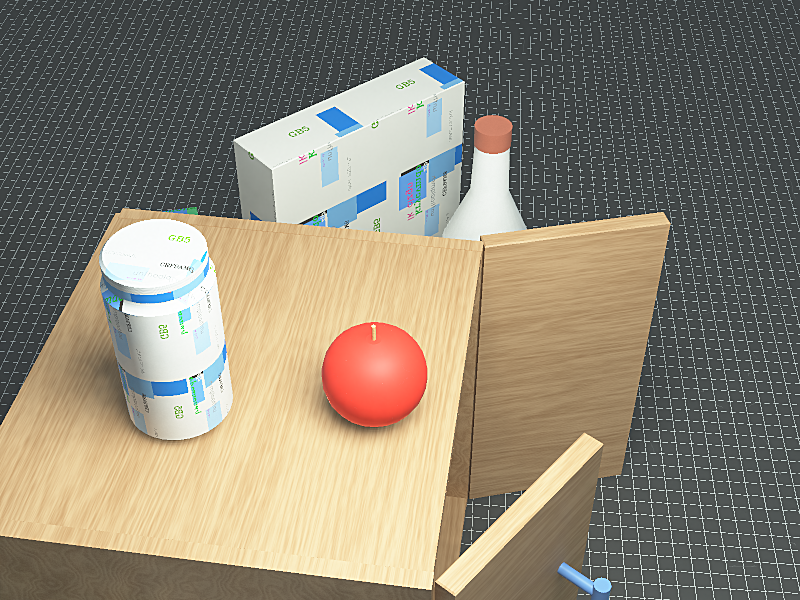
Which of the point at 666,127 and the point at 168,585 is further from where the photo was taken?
the point at 666,127

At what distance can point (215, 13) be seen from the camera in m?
1.680

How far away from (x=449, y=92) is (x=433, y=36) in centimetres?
66.0

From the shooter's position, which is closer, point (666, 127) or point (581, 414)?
point (581, 414)

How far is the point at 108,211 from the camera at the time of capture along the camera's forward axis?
1330mm

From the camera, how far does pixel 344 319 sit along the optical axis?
769 mm

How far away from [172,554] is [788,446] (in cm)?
65.0

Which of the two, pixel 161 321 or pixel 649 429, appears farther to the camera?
pixel 649 429

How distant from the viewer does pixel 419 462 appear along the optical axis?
67.7 cm

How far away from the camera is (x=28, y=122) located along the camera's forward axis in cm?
146.7

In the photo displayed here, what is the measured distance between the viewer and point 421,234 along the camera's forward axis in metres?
1.079

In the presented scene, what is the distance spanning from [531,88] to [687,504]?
691mm

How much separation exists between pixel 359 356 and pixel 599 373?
335 mm

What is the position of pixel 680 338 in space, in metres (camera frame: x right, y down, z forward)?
(0.284, 0.039, 1.172)

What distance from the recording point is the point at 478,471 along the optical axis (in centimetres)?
99.3

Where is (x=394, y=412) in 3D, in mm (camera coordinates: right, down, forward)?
(-3, 65, 670)

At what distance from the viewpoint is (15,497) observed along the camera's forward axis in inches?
25.91
